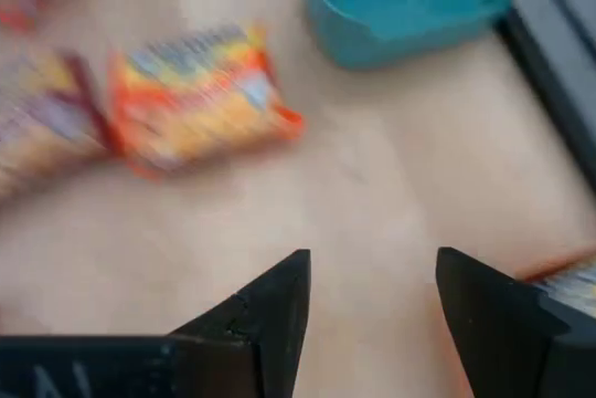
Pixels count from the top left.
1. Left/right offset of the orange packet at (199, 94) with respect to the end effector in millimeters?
It's 125 millimeters to the left.
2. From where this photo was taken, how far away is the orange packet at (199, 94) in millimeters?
The depth is 293 millimeters.
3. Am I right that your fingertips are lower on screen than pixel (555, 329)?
No.
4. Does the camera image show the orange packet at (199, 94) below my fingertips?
No.
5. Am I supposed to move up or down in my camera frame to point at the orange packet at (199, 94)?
Nudge it up.
